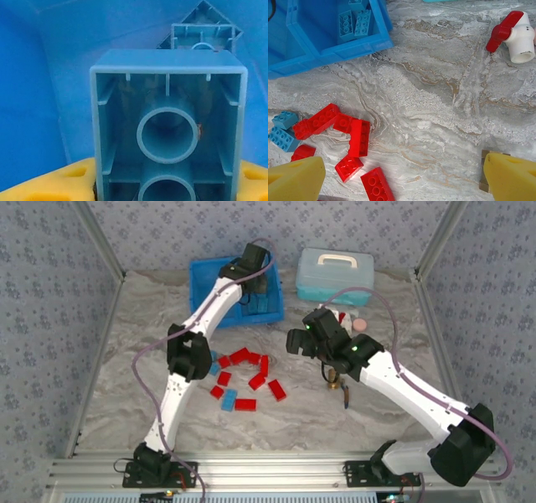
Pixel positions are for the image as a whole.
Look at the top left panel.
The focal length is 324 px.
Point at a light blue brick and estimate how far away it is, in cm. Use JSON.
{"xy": [168, 147], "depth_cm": 7.5}
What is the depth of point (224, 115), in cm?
7.4
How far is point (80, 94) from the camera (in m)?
0.203
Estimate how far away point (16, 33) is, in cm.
17.4
